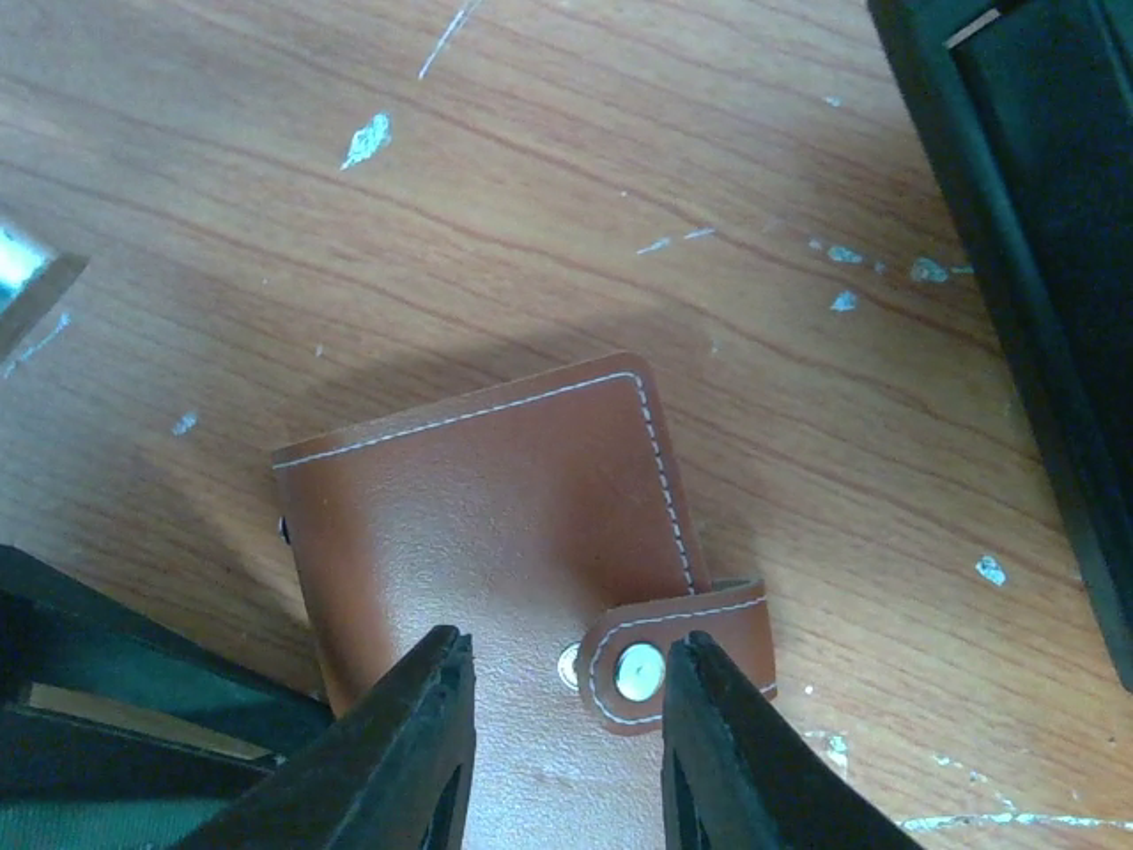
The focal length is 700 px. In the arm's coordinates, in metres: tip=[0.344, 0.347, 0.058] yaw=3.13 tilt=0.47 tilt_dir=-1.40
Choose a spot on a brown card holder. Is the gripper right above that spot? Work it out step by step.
Brown card holder: at (514, 512)
Spot straight below the gripper: (588, 611)
Offset right in the image ≈ -0.013 m
Offset up in the image ≈ 0.016 m
Image right, in the arm's axes = (cos(yaw), sin(yaw)) = (cos(3.13), sin(3.13)) = (-1.000, 0.012)
Image up, in the arm's axes = (-sin(yaw), cos(yaw)) = (-0.012, -1.000)
Move = offset right × image right + offset up × image up = -0.013 × (-1.000, 0.012) + 0.016 × (-0.012, -1.000) = (0.013, -0.016) m
Goal = tip + move = (0.344, 0.347) + (0.013, -0.016) = (0.357, 0.331) m
Distance to move = √(0.013² + (-0.016)²) = 0.021 m
Lined up (within 0.02 m)? 0.021 ≥ 0.02, so no
